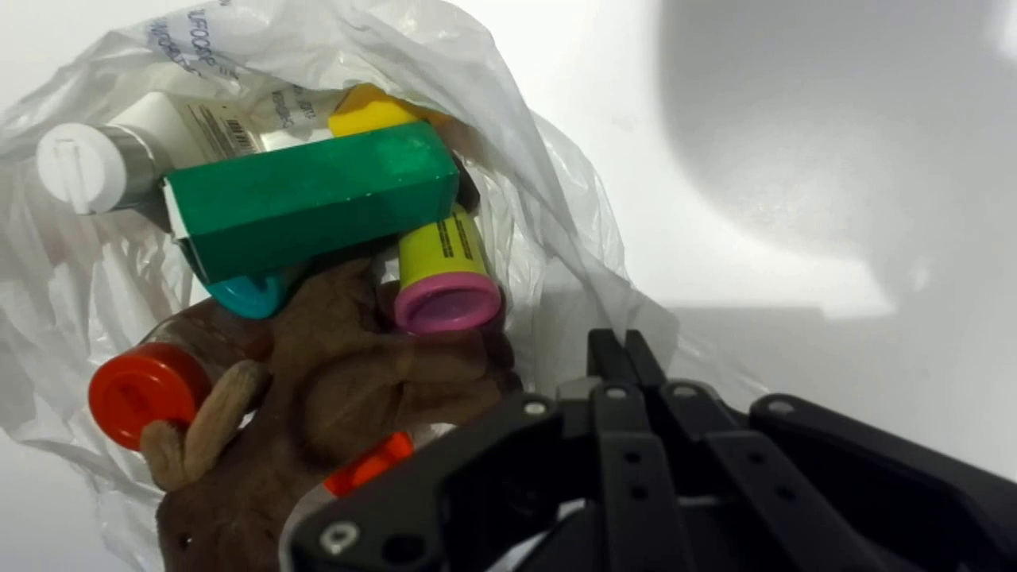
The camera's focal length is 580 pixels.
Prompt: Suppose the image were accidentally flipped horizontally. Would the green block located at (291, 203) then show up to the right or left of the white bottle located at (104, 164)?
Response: left

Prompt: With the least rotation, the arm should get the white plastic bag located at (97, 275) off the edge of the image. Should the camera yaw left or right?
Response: right

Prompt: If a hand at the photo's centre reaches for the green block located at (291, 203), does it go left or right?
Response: left

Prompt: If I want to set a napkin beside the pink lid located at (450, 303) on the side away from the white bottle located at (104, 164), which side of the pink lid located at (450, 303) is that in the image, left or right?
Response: right

